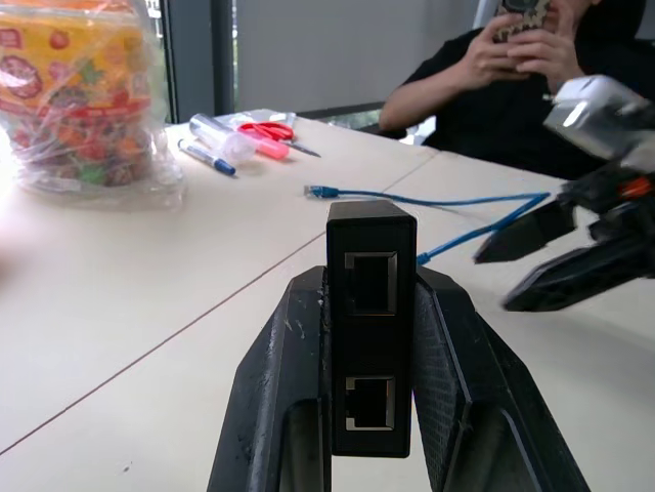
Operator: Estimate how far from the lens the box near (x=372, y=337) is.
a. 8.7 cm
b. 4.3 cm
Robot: a
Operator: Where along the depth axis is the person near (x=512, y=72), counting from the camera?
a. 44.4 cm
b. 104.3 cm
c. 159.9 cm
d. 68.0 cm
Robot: d
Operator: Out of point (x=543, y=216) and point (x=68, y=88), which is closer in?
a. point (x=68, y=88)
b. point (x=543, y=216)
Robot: b
